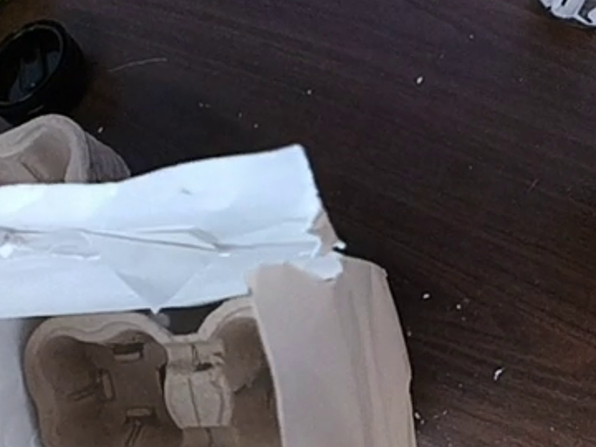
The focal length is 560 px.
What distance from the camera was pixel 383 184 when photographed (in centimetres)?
36.9

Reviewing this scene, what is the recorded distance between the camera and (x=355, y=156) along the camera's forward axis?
37.8 centimetres

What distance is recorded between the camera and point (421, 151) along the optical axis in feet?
1.209

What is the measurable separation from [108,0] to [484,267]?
394mm

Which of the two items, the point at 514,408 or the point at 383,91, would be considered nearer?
the point at 514,408

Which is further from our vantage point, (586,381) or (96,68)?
(96,68)

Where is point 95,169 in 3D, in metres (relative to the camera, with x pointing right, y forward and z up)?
(-0.119, 0.315, 0.031)

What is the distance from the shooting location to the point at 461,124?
367 mm

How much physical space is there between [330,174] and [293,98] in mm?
66

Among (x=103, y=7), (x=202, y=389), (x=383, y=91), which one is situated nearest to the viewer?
(x=202, y=389)

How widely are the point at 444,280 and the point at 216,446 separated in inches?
6.74

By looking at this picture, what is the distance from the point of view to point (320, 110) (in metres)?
0.393

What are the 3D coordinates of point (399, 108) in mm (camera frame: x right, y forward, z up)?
(70, 380, 80)

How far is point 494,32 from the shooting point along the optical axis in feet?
1.243

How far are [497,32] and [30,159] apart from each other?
1.098 ft

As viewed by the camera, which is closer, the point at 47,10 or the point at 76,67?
the point at 76,67

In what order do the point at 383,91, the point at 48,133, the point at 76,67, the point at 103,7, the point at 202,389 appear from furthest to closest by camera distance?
the point at 103,7 → the point at 76,67 → the point at 383,91 → the point at 48,133 → the point at 202,389

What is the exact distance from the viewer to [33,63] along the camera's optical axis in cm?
43.3

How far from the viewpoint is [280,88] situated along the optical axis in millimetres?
404

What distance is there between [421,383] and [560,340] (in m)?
0.091

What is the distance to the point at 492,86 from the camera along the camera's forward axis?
36.9cm

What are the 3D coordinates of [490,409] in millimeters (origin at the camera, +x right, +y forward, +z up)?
(116, 318, -115)

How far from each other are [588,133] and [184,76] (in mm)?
304
